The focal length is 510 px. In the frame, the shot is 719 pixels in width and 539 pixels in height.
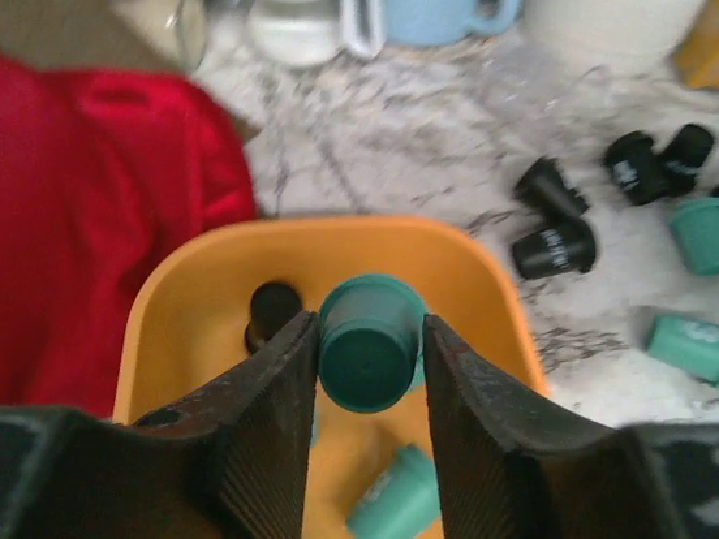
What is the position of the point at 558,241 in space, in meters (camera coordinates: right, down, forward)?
(0.112, -0.016, 0.283)

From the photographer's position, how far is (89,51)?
31.1 cm

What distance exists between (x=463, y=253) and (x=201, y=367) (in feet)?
0.46

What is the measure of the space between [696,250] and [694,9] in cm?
20.6

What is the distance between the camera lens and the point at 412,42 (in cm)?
40.2

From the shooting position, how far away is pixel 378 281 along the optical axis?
0.15 metres

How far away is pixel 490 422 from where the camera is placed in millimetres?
73

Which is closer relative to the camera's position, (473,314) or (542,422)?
(542,422)

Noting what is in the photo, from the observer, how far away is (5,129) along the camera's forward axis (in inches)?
10.37

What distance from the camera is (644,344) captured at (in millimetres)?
284

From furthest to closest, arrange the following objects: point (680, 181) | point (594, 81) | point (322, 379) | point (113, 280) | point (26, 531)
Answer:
point (594, 81) → point (680, 181) → point (113, 280) → point (322, 379) → point (26, 531)

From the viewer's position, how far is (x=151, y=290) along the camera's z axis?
212mm

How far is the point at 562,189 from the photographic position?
30.5 cm

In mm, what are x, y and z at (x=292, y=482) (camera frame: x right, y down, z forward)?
(-14, 43, 105)

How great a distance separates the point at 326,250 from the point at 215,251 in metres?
0.05

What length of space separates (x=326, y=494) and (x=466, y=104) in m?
0.29

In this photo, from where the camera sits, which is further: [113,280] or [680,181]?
[680,181]

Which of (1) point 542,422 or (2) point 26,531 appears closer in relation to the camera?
(2) point 26,531

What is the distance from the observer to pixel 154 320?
0.21 metres

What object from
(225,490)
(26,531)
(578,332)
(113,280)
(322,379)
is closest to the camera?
(26,531)

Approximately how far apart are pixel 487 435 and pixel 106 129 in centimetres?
30.2

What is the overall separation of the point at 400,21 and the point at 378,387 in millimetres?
343

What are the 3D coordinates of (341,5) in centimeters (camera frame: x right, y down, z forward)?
(-1.3, -18.9, 36.2)
